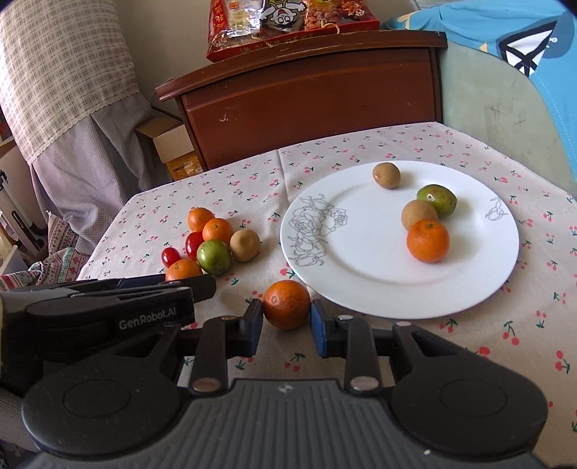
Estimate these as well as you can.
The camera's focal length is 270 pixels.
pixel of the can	Not in this picture.
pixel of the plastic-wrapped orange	Can't see any plastic-wrapped orange.
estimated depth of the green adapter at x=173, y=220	Not found.
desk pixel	x=468, y=144
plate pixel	x=360, y=274
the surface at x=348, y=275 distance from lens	17.8 cm.
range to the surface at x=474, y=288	13.5 cm.
